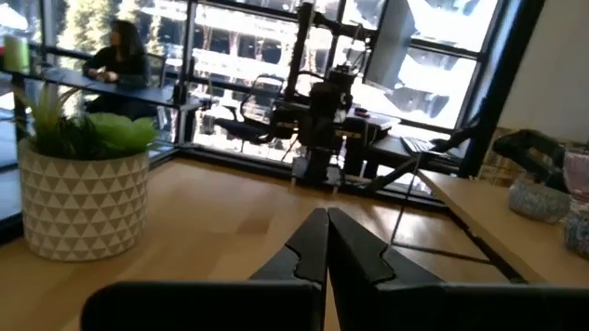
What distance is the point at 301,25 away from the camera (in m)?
1.179

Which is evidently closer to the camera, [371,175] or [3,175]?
[371,175]

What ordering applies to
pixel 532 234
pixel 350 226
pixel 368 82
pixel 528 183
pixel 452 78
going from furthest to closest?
1. pixel 452 78
2. pixel 368 82
3. pixel 528 183
4. pixel 532 234
5. pixel 350 226

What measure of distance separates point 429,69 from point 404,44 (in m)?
2.204

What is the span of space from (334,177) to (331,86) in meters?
0.278

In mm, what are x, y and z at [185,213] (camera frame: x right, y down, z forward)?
(-185, 82, 512)

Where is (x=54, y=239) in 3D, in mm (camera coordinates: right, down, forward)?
(-269, 83, 335)

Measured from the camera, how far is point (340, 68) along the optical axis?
63.1cm

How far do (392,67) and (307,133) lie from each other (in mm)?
957

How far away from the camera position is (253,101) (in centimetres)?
344.9

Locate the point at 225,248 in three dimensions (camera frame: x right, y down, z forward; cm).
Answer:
(-10.0, 12.1, 43.6)

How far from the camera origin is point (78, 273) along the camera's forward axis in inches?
13.11

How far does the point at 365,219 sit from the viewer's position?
2.078ft

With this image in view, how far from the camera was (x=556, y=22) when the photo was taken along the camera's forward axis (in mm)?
2573

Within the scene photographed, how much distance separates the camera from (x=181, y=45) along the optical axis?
10.688 ft

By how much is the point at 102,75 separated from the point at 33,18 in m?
1.781

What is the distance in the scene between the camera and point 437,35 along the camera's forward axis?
3126 millimetres

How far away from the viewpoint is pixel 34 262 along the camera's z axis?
0.335 meters

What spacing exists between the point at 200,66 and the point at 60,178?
11.013 ft

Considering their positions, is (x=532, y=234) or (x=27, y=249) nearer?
(x=532, y=234)

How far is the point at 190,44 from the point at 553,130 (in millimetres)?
3743

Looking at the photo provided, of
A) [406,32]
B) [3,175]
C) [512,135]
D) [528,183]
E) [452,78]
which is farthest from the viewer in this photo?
[452,78]

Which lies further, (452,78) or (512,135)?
(452,78)
